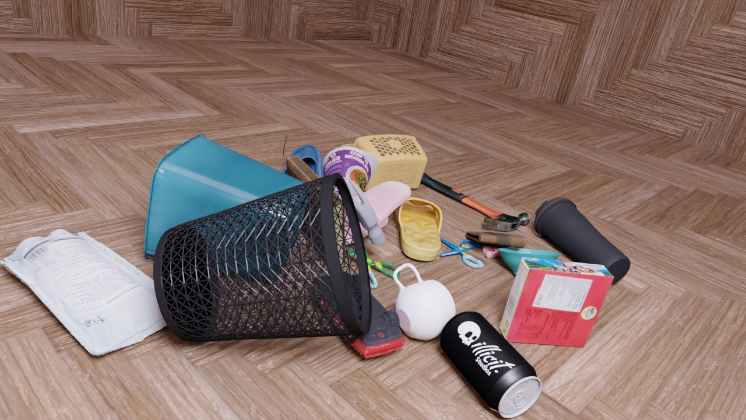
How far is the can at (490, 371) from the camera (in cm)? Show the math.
Edge pixels: (448, 322), (530, 407)
Actual span ≈ 16.9 cm
Span in pixels = √((530 - 448)² + (407 - 322)²) = 118 px
Focal length ≈ 530 px
Depth = focal length × actual span / span in pixels = 530 × 16.9 / 118 = 75.9 cm
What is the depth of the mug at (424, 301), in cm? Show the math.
Edge pixels: (413, 264), (413, 338)
Actual span ≈ 11.6 cm
Span in pixels = 338 - 264 = 74 px
Depth = focal length × actual span / span in pixels = 530 × 11.6 / 74 = 83.1 cm
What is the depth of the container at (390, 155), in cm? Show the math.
Edge pixels: (350, 145), (420, 145)
Actual span ≈ 18.1 cm
Span in pixels = 420 - 350 = 70 px
Depth = focal length × actual span / span in pixels = 530 × 18.1 / 70 = 137.0 cm
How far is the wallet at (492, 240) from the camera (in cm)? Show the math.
Edge pixels: (466, 237), (525, 242)
Actual span ≈ 12.7 cm
Span in pixels = √((525 - 466)² + (242 - 237)²) = 59 px
Depth = focal length × actual span / span in pixels = 530 × 12.7 / 59 = 114.1 cm
